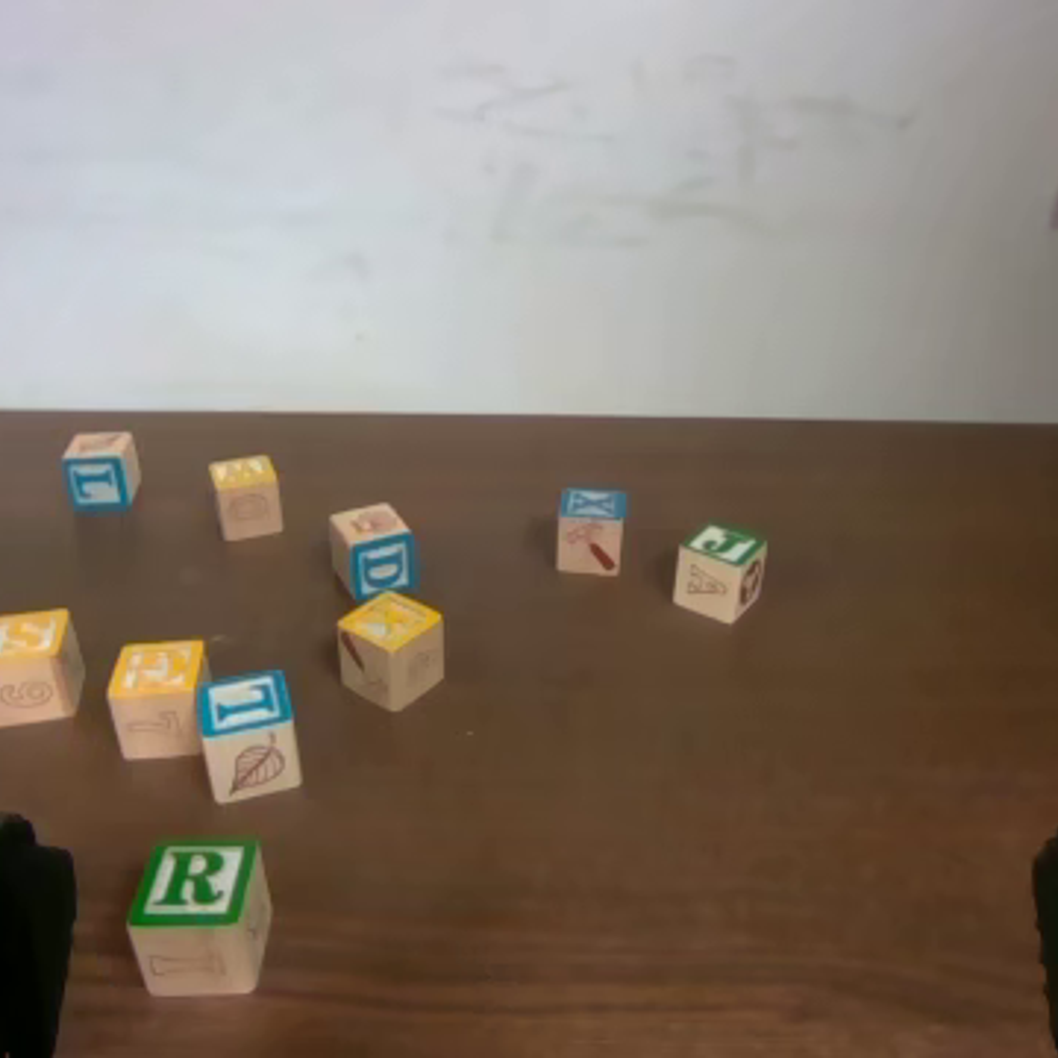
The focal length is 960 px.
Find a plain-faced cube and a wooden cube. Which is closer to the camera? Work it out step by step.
Plain-faced cube: at (727, 553), depth ≈ 42.0 cm
Wooden cube: at (204, 900), depth ≈ 25.9 cm
Depths: 25.9 < 42.0
Answer: wooden cube
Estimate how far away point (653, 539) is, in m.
0.492
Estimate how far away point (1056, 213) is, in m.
0.566
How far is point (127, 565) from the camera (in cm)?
46.3
